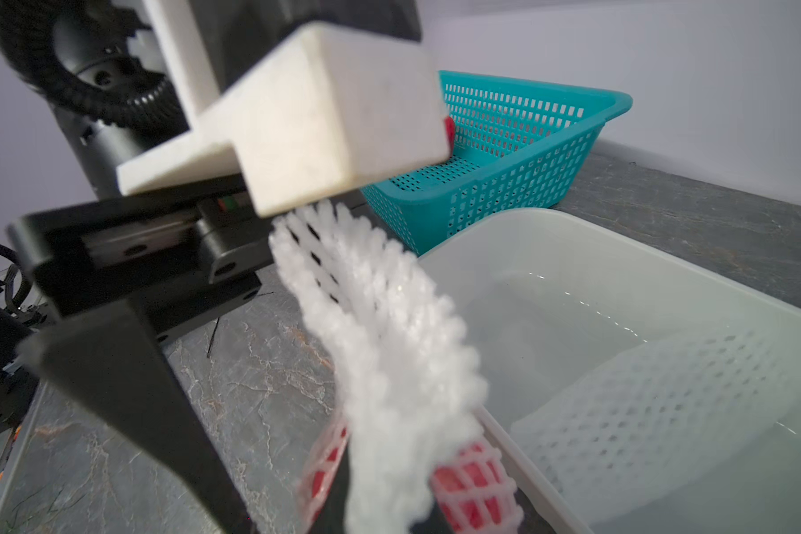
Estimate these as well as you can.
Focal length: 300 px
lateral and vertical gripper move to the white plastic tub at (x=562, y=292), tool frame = Right 15.7 centimetres; down 4.9 centimetres
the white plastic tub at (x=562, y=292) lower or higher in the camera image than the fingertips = Higher
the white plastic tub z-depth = 25.5 centimetres
